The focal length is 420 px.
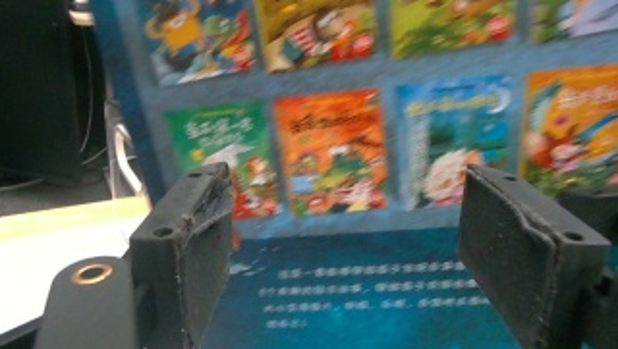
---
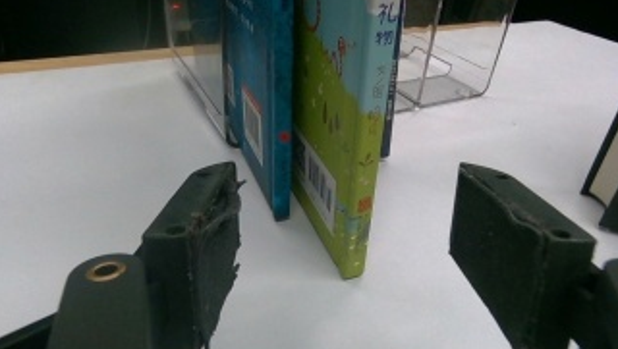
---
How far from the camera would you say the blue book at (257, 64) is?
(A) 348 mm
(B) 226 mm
B
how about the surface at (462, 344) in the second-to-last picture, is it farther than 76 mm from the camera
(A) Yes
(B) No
A
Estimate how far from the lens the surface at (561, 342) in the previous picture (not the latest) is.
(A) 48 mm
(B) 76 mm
B
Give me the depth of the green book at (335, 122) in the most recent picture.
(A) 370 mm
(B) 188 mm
B
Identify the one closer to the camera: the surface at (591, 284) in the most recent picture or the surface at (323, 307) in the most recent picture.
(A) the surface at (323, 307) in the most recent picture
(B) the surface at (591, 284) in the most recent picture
B
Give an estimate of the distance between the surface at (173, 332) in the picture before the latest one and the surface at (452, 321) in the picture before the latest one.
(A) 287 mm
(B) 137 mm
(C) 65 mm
B
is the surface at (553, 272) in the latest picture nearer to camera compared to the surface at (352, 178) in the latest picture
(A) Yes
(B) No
A
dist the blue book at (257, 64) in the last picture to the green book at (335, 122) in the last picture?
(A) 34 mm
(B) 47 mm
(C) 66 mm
C
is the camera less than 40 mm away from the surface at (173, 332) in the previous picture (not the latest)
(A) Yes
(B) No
B
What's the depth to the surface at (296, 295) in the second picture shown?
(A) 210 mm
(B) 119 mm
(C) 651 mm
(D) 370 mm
A
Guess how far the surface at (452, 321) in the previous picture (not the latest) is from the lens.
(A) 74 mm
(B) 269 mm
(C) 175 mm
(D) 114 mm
C
